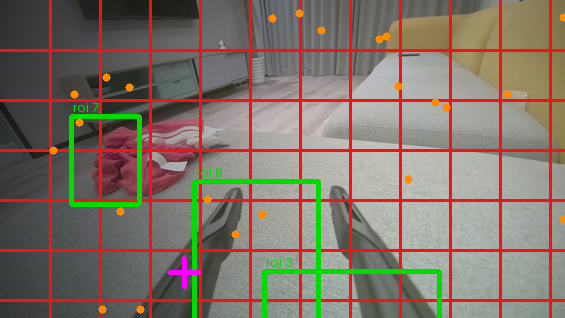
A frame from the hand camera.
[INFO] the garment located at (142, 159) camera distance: 13 inches
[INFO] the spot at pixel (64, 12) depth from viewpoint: 60 inches
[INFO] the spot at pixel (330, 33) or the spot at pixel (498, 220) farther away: The spot at pixel (330, 33)
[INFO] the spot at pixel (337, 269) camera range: 7 inches
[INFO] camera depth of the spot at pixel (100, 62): 72 inches
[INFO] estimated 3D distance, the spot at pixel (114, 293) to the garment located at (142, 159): 8 inches
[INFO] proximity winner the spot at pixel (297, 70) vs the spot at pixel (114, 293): The spot at pixel (114, 293)
